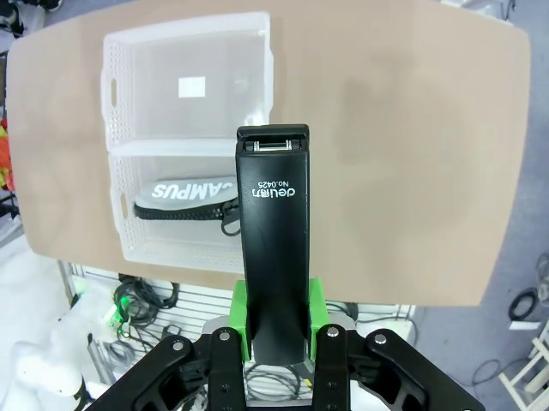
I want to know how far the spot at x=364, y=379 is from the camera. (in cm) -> Close to 10 cm.
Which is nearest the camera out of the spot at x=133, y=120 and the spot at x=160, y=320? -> the spot at x=133, y=120
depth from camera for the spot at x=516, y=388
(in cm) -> The depth is 169 cm.
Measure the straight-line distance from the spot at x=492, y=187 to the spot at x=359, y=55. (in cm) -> My estimate is 35 cm.
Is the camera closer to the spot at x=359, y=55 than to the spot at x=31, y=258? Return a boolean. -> true
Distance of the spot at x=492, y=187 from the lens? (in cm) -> Somewhere near 49 cm.
